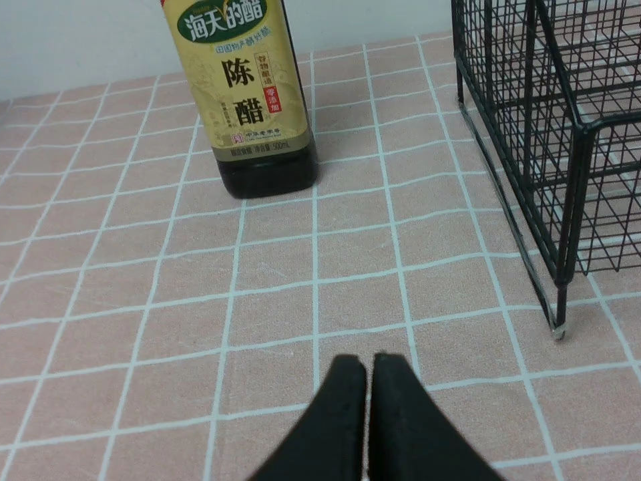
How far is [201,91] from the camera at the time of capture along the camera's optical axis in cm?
36.7

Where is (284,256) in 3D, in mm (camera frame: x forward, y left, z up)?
(362, 22, -9)

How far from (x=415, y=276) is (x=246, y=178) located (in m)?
0.14

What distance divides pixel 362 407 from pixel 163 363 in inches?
9.48

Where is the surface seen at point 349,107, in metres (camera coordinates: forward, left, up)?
(0.489, -0.024, 0.108)

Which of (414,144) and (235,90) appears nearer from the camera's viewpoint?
(235,90)

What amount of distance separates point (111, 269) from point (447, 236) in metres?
0.21

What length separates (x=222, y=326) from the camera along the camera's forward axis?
0.33 metres

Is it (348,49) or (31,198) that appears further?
(348,49)

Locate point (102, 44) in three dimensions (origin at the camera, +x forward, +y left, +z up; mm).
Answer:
(576, 201, 181)

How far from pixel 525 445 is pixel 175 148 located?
352 millimetres

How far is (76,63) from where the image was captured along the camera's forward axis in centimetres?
58.9

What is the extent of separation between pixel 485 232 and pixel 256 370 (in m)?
0.15

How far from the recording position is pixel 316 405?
0.304 feet

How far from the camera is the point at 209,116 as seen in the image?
1.242ft

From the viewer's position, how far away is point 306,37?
57.2cm

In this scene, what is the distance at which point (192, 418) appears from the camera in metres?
0.28

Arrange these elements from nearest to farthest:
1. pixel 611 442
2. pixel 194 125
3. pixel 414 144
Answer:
1. pixel 611 442
2. pixel 414 144
3. pixel 194 125

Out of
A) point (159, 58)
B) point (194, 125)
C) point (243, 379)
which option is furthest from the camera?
point (159, 58)

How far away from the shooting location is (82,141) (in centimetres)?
52.4

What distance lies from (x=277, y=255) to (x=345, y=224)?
0.05 meters

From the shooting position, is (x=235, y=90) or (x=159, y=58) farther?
(x=159, y=58)

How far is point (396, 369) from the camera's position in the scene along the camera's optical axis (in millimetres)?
105
